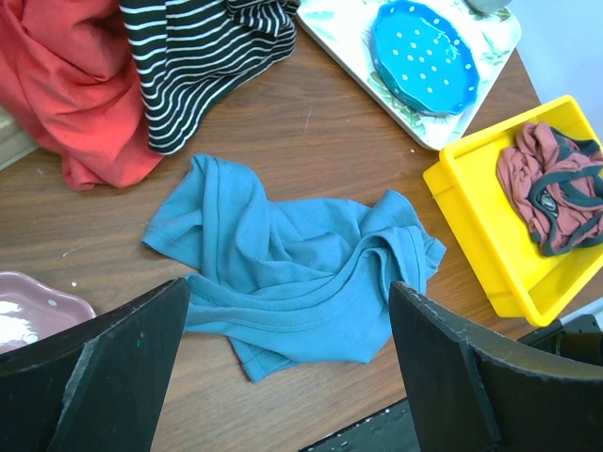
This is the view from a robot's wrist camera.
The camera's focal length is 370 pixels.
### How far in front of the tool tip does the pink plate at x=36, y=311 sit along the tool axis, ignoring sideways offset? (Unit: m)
0.06 m

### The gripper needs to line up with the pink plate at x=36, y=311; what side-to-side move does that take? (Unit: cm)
Left 20 cm

